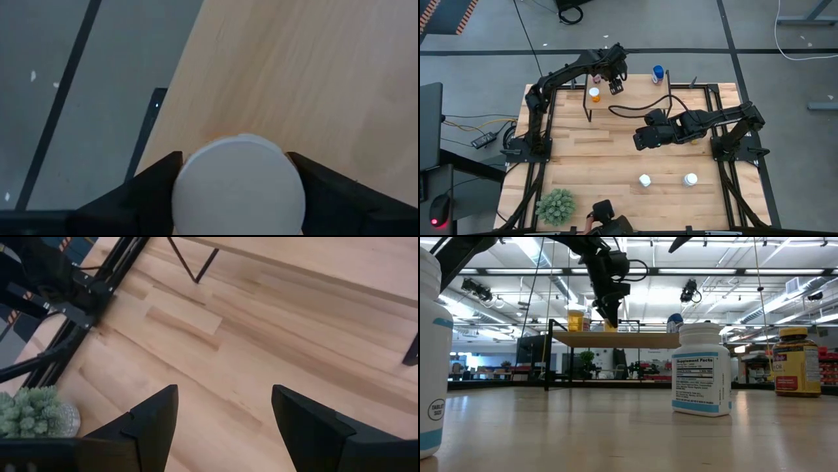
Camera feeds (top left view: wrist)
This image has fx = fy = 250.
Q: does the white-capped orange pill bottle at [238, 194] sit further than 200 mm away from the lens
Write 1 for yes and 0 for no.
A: 0
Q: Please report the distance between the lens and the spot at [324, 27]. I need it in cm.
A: 14.2 cm
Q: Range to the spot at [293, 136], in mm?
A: 142 mm
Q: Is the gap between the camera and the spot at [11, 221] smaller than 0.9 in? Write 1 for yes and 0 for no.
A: 0
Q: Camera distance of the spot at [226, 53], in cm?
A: 15.6 cm
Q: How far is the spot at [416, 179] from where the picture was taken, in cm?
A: 12.5 cm
